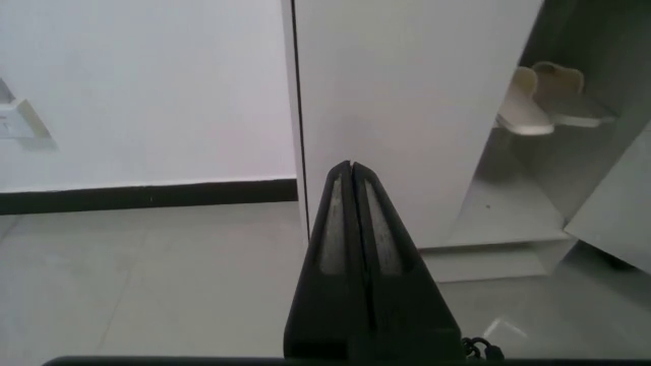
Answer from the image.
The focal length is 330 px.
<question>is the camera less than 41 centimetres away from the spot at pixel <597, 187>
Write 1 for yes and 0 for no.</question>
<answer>0</answer>
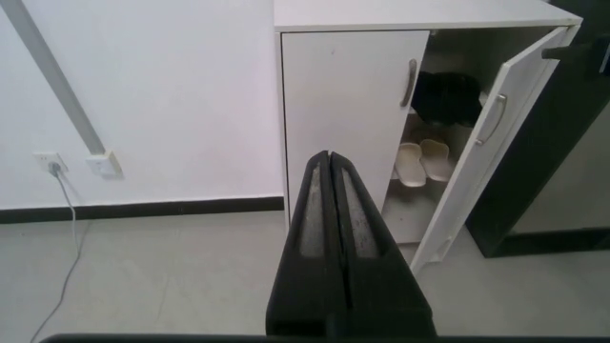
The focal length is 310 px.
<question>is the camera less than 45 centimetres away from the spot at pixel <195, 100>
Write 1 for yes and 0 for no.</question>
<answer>0</answer>
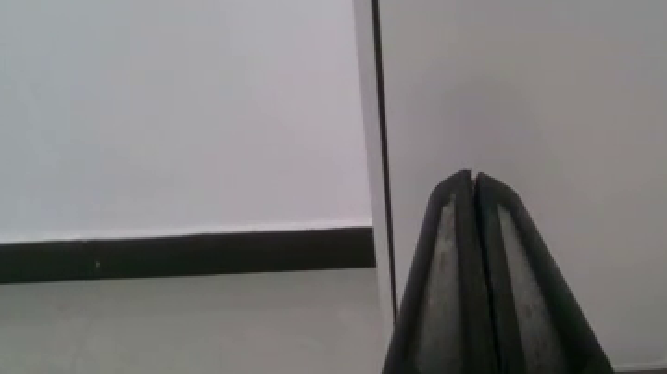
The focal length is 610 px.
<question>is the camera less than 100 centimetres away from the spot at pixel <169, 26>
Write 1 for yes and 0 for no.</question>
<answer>1</answer>
